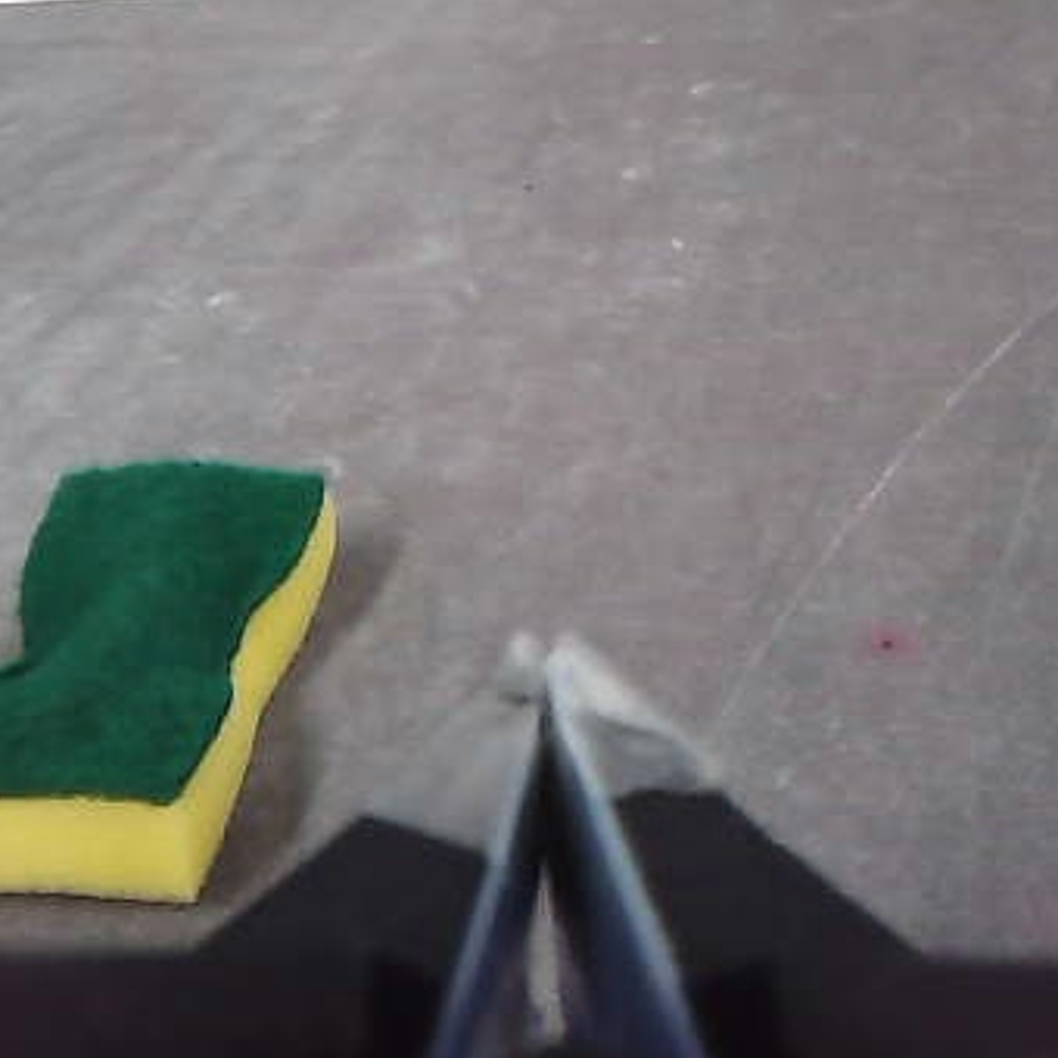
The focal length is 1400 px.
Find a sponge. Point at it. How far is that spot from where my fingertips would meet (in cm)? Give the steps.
Where the fingertips would meet: pixel (558, 749), depth ≈ 12.3 cm
Sponge: pixel (82, 767), depth ≈ 26.5 cm
Forward = object depth - fingertip depth = 26.5 - 12.3 = 14.2 cm
Right of the fingertips ≈ -8.8 cm
Down from the fingertips ≈ 3.7 cm
Distance = √(forward² + right² + down²) = √(14.2² + (-8.8)² + 3.7²) = 17.1 cm
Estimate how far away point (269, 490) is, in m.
0.32
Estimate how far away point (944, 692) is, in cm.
29.0
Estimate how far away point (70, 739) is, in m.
0.27
